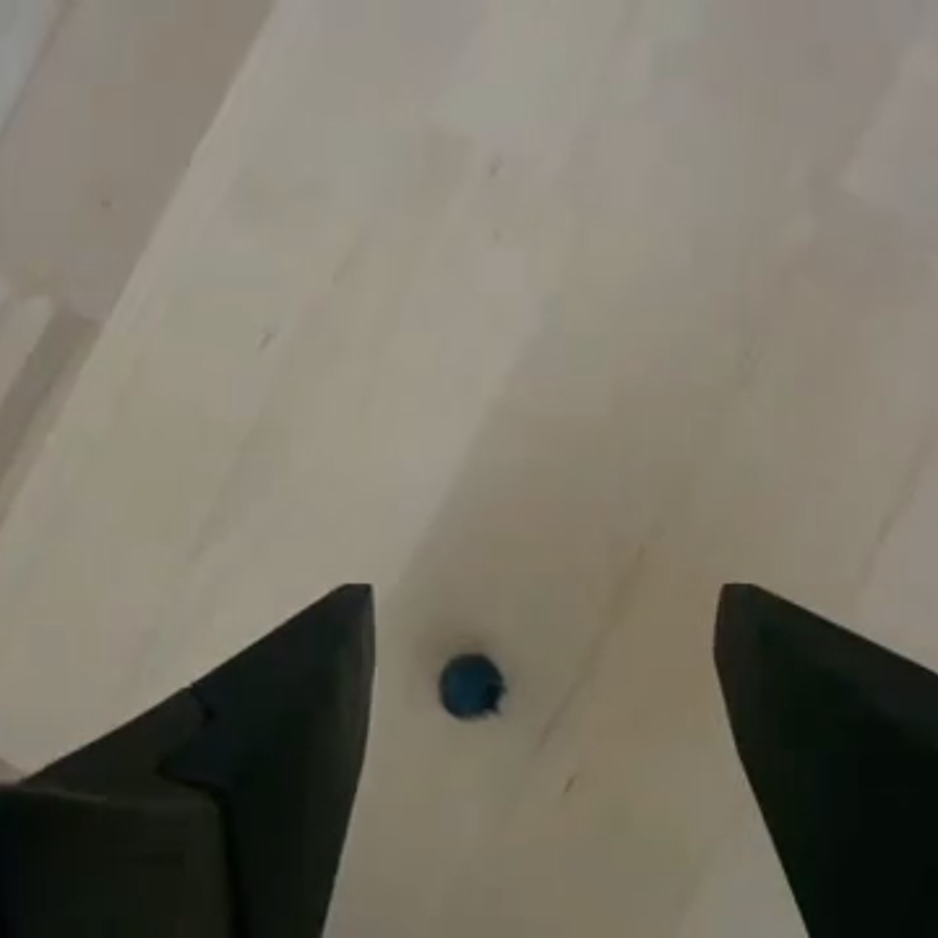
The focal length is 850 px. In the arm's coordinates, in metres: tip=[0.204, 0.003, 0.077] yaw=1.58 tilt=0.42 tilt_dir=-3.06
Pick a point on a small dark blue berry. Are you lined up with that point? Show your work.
Small dark blue berry: at (472, 678)
Where the gripper would land: (506, 586)
Gap right in the image ≈ -0.007 m
Gap up in the image ≈ -0.021 m
Image right, in the arm's axes = (cos(yaw), sin(yaw)) = (cos(1.58), sin(1.58)) = (-0.009, 1.000)
Image up, in the arm's axes = (-sin(yaw), cos(yaw)) = (-1.000, -0.009)
Move = gap right × image right + gap up × image up = -0.007 × (-0.009, 1.000) + (-0.021) × (-1.000, -0.009) = (0.021, -0.007) m
Target = tip + move = (0.204, 0.003) + (0.021, -0.007) = (0.225, -0.004) m
Length of the move = √(0.021² + (-0.007)²) = 0.022 m
Lined up (within 0.02 m)? 0.022 ≥ 0.02, so no
